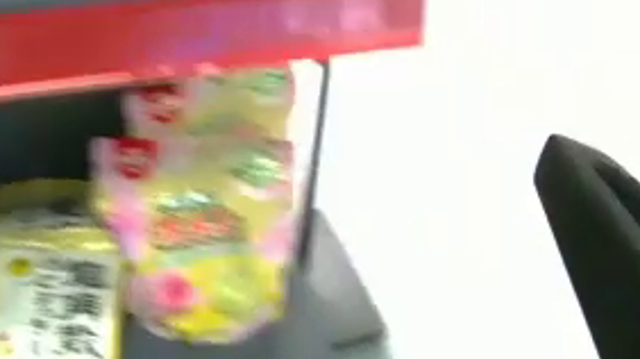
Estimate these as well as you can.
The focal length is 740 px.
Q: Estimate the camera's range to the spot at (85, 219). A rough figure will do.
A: 0.8m.
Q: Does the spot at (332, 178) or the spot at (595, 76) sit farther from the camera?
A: The spot at (595, 76) sits farther back.
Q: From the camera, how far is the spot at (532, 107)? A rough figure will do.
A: 1.9m or so.
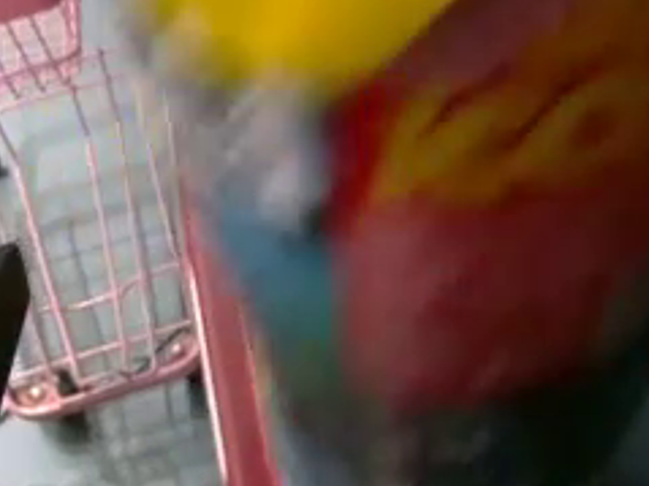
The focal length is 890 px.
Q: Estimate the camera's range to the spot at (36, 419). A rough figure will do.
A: 1.2m.
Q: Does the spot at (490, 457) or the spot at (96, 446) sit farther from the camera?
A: The spot at (96, 446) sits farther back.
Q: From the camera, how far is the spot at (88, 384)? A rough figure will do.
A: 1.2m or so.
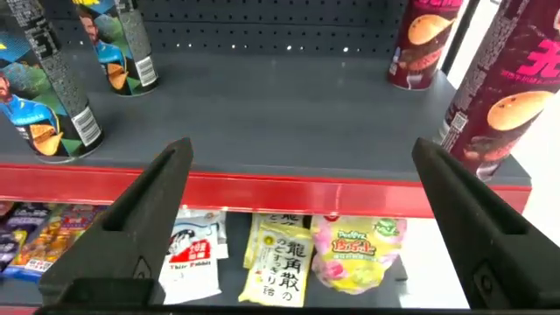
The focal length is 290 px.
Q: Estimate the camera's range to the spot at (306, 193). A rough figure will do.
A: 0.3m.
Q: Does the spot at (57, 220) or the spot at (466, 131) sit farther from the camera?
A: The spot at (57, 220) sits farther back.
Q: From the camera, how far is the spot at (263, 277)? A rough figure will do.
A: 0.6m or so.
